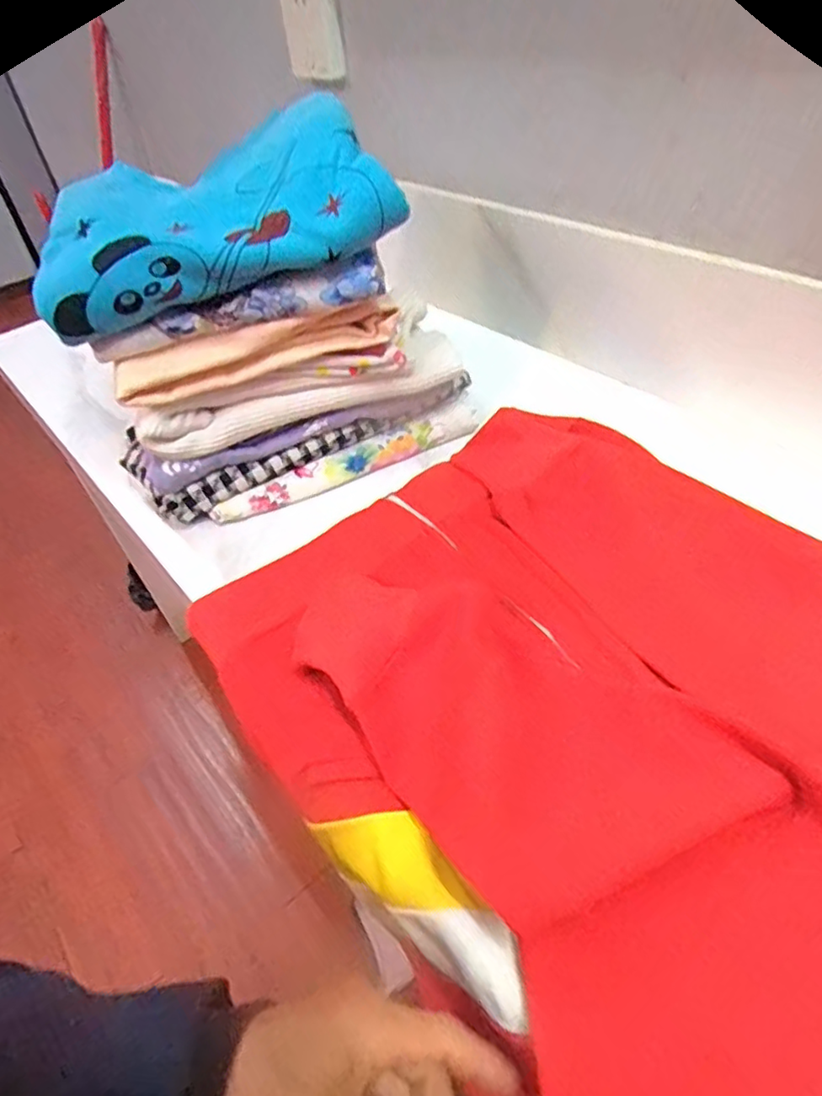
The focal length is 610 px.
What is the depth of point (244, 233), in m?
0.42
